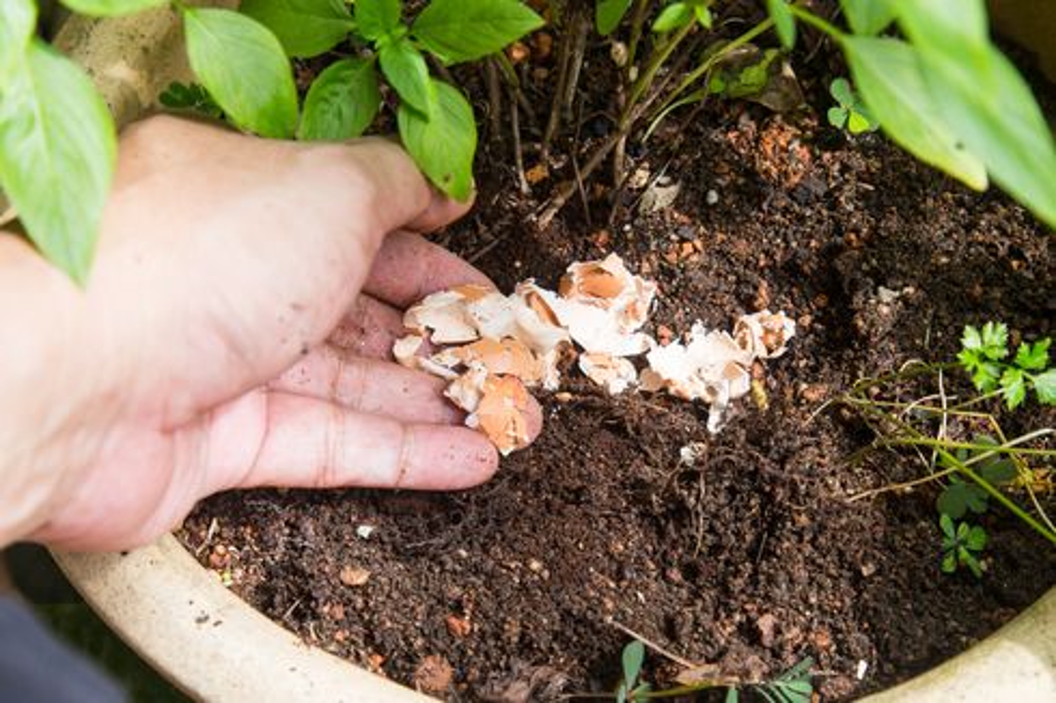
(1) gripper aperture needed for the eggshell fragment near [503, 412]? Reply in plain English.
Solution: That'd be about 1.4 centimetres.
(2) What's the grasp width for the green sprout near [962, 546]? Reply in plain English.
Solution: Just about 1.0 centimetres.
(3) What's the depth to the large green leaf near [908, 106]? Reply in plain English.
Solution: The camera is 28.8 centimetres from the large green leaf near [908, 106].
